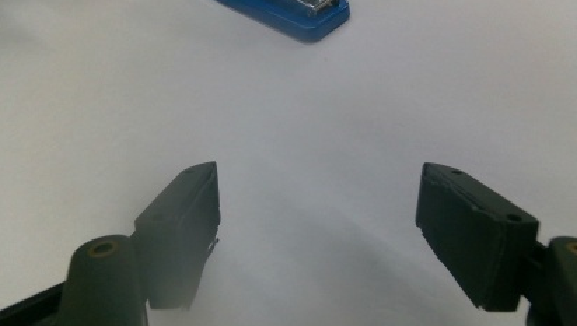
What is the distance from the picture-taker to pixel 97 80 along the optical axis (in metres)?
0.196

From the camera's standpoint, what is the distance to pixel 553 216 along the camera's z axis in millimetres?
135

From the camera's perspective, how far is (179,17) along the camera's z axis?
23.1 cm

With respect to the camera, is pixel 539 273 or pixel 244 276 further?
pixel 244 276

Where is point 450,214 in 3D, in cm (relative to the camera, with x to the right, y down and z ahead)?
(4.2, 1.3, 7.8)

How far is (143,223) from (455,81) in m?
0.188

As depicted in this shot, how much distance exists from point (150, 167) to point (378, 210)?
11.6 cm

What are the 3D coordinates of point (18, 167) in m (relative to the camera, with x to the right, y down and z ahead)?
(-0.143, 0.002, 0.162)

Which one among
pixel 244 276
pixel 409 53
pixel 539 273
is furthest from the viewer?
pixel 409 53

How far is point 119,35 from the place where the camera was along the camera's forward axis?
22.1cm

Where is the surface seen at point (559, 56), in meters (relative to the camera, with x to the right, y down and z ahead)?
(0.173, -0.068, 0.192)

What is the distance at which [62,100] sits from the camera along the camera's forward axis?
18.8 cm

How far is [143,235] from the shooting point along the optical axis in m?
0.065

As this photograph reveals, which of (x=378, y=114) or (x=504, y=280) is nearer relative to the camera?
(x=504, y=280)

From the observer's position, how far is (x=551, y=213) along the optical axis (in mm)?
136

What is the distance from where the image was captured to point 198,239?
0.250ft

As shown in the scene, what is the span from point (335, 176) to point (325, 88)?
0.061m

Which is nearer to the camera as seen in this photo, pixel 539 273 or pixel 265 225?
pixel 539 273

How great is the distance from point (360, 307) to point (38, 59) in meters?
0.255

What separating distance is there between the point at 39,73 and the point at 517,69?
1.011 feet

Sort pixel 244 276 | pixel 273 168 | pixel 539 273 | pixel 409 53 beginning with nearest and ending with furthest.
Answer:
pixel 539 273, pixel 244 276, pixel 273 168, pixel 409 53

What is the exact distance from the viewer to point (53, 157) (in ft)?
0.539

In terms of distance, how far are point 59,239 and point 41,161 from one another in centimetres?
5.2
